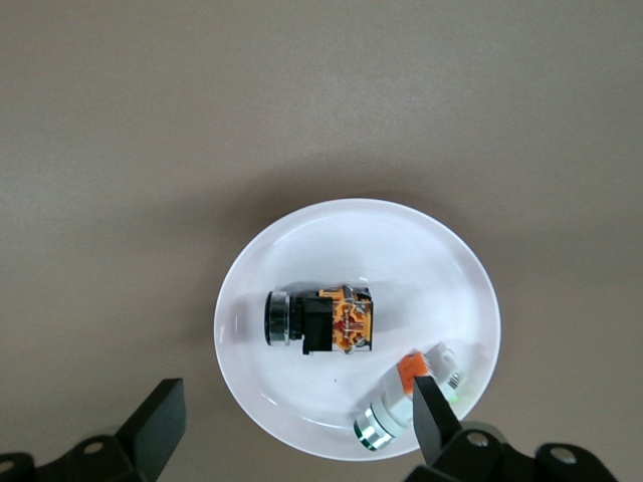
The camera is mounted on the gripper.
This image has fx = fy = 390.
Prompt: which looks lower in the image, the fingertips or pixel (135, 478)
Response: pixel (135, 478)

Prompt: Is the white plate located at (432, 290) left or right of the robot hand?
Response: right

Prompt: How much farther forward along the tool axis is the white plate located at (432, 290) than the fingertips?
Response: around 96 mm

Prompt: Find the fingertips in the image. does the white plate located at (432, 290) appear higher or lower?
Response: higher

